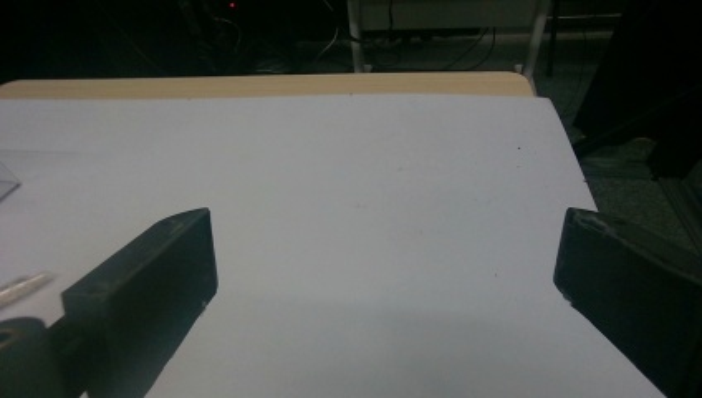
Compare the point at (38, 239) with the point at (148, 111): which one is closer to the camera?
A: the point at (148, 111)
B: the point at (38, 239)
B
Report the depth value at the pen at (24, 287).
A: 25.0 cm
B: 11.9 cm
A
What's the camera's distance to the point at (485, 291)?
A: 7.3 cm
B: 21.1 cm
C: 35.9 cm
D: 12.4 cm
B
Please report the distance between the lens and the point at (548, 322).
A: 19.4 cm
B: 38.5 cm
A
what is distance of the point at (358, 241) to the camera
A: 51.6 cm
B: 107.3 cm
C: 223.0 cm
D: 24.8 cm
D
